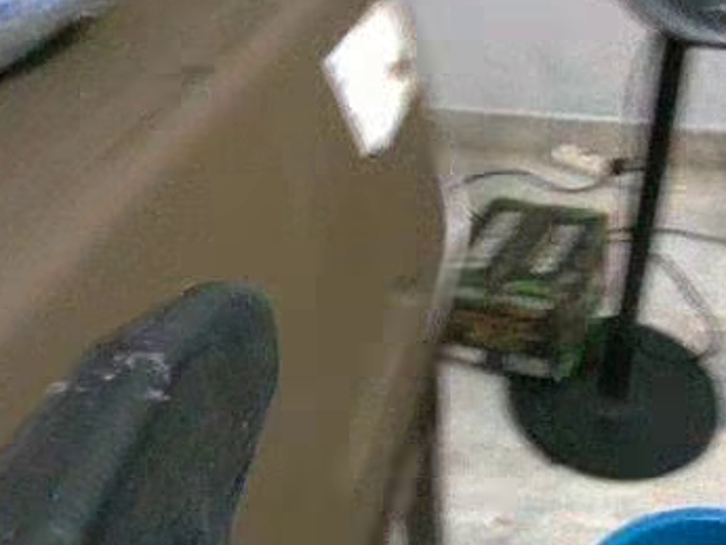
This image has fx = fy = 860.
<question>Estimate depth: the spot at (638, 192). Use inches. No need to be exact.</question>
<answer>36</answer>
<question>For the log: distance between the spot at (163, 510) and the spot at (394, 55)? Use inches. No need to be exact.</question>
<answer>16</answer>
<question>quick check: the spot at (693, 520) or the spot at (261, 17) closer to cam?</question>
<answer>spot at (261, 17)</answer>
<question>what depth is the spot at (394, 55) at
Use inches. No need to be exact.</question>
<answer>18</answer>
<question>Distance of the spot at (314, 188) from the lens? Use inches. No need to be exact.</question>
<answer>15</answer>
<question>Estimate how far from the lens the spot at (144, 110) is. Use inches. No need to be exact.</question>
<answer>12</answer>
